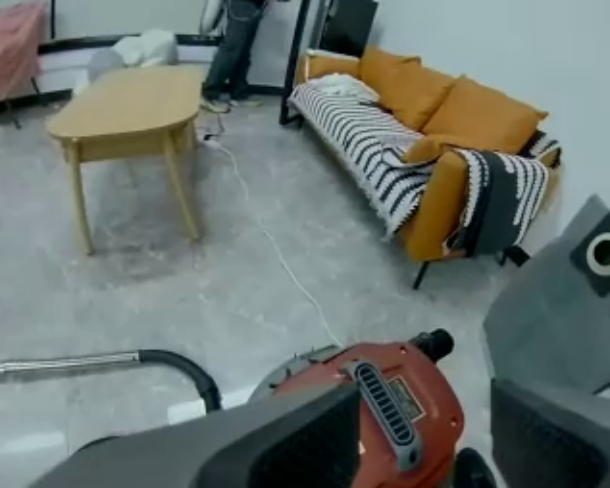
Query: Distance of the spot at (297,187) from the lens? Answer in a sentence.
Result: From the look of it, the spot at (297,187) is 60.1 in from the camera.
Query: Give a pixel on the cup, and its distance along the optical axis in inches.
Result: I don't see any cup in this image.
